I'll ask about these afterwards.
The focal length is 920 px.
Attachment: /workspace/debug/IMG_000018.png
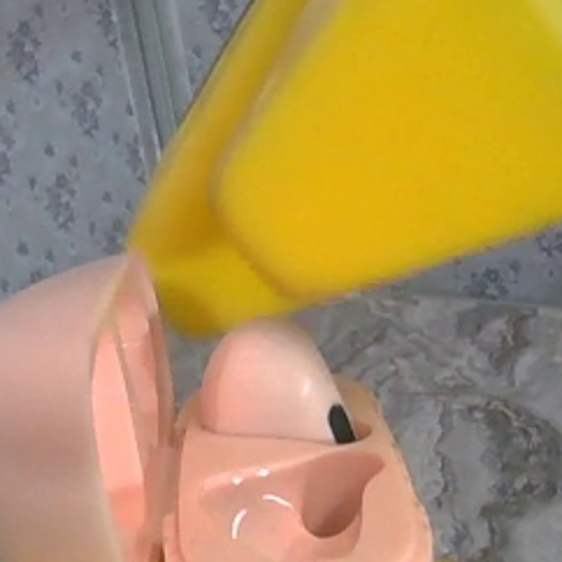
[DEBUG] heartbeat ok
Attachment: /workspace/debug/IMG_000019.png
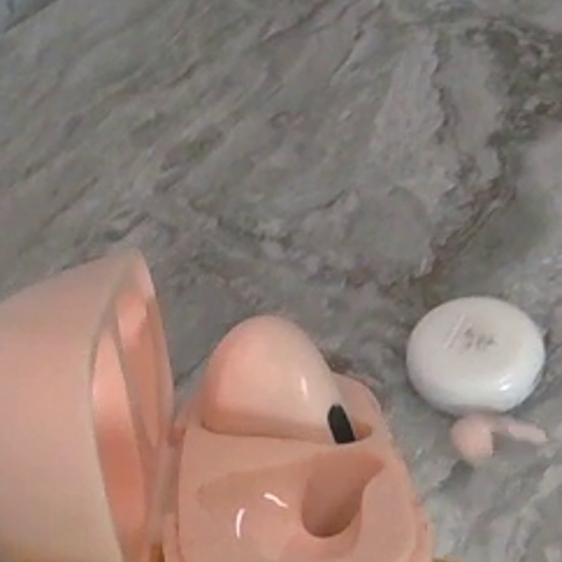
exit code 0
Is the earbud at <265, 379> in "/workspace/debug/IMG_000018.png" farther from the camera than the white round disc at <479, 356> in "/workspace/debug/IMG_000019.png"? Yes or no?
No.
